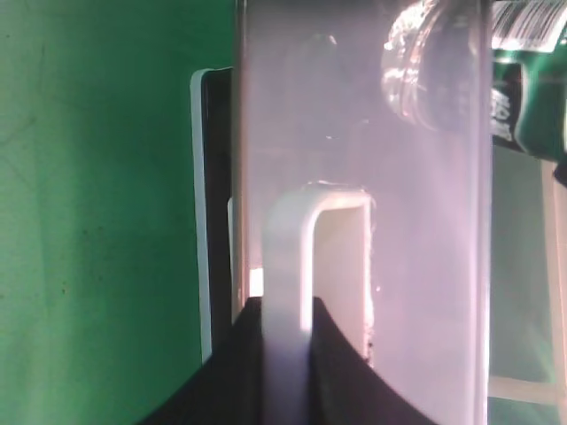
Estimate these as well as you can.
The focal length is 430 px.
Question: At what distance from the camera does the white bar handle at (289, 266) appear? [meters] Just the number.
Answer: 0.094

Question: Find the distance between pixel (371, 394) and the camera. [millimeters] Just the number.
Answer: 72

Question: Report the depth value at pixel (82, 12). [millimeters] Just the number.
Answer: 294

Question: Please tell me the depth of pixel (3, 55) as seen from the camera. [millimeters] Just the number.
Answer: 246

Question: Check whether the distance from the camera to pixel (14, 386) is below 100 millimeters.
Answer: no

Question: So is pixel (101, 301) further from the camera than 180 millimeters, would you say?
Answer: yes

